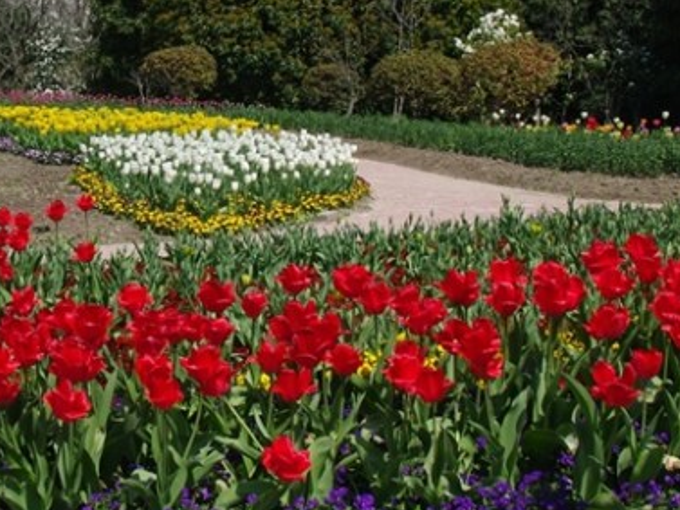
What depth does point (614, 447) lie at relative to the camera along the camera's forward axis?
3.72 m

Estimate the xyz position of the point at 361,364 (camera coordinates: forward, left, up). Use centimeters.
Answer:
(351, -5, -28)

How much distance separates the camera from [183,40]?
21494 millimetres

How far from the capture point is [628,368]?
369 cm

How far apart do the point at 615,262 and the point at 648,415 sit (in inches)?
17.2

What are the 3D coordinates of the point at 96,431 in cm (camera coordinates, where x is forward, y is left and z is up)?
(336, 60, -44)

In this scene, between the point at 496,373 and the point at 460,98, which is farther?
the point at 460,98

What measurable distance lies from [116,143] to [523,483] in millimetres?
8084

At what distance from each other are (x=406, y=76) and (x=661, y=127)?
363 centimetres

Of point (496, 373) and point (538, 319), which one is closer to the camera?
point (496, 373)

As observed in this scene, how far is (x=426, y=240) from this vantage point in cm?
607

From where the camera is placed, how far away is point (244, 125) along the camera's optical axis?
1434 centimetres

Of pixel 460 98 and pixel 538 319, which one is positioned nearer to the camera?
pixel 538 319

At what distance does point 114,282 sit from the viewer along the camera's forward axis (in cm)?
495

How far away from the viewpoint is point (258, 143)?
1068 cm

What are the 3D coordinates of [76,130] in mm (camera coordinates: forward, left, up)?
(13009, 2569, 1210)

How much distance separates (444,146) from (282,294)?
10081mm

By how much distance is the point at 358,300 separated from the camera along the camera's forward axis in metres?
4.01

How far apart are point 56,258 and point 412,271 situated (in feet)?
4.60

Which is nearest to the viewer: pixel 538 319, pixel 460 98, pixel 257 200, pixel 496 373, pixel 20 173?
pixel 496 373

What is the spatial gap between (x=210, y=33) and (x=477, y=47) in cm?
434

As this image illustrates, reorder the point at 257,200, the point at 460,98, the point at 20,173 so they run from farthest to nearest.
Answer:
the point at 460,98
the point at 20,173
the point at 257,200

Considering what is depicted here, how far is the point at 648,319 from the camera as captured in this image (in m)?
4.12
